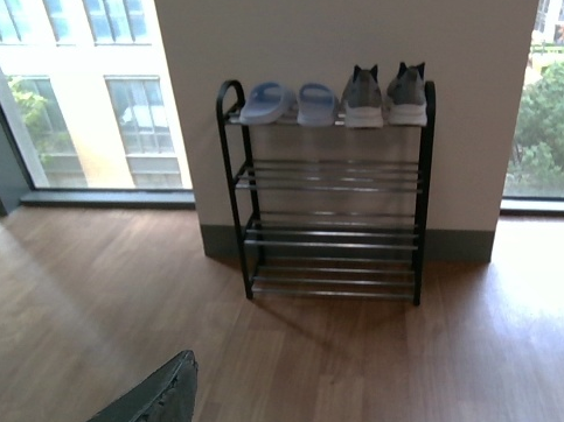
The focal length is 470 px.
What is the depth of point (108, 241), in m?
1.575
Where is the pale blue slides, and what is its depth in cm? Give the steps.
Location: (284, 103)
Edges: (248, 96), (282, 115)
Apparent size = √((282 − 248)² + (115 − 96)²) = 39 px
Actual size ≈ 9.8 cm
Depth = focal length × actual size ÷ apparent size = 470 × 9.8 ÷ 39 = 118.1 cm
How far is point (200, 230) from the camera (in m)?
1.645
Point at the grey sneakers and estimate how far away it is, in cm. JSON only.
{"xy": [363, 98], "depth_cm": 106.4}
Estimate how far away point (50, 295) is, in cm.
132.3
